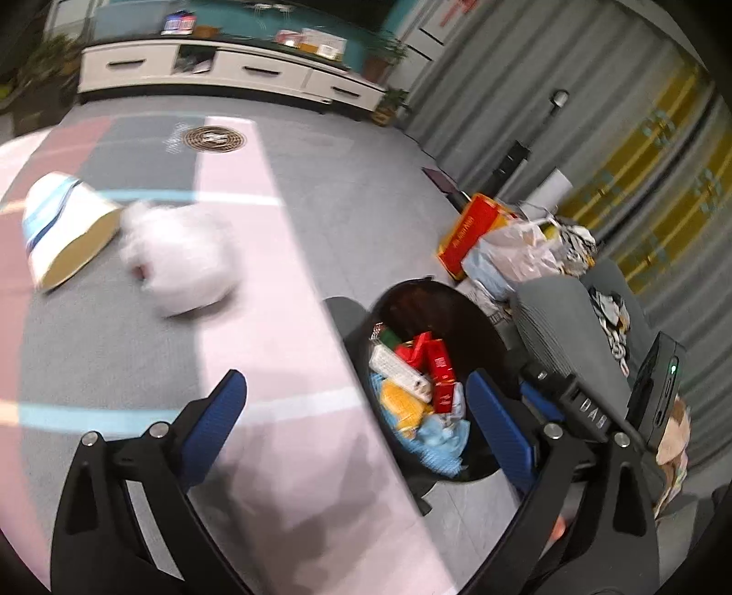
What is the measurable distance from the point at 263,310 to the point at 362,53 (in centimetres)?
224.9

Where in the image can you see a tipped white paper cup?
[64,234]

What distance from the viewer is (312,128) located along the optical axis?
4.773 ft

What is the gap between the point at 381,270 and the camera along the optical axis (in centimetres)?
98.6

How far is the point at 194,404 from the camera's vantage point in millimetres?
79

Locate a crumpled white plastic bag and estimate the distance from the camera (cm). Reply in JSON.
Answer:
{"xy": [181, 259], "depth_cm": 13.7}

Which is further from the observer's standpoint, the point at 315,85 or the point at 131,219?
the point at 315,85

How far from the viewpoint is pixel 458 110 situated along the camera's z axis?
1.831m

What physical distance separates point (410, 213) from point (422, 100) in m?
1.558

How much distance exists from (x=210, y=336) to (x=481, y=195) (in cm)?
113.7

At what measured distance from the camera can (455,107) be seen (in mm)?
1844

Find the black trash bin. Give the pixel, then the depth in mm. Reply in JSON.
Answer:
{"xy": [485, 330], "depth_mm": 335}

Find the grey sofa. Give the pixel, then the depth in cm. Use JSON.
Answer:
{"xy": [563, 330], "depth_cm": 56.4}

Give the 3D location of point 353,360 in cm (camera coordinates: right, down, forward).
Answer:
(-0.1, 5.6, 22.9)

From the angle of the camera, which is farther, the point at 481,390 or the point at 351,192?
the point at 351,192

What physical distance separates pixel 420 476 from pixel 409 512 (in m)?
0.033

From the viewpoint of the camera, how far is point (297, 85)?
1392 mm

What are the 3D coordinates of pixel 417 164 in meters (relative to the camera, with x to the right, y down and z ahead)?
(0.464, -0.949, 1.879)

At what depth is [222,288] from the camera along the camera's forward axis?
16.9cm

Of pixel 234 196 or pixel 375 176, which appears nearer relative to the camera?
pixel 234 196

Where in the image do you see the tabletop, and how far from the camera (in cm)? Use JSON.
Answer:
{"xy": [293, 284], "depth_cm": 23.7}

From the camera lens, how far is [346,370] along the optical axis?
0.214m
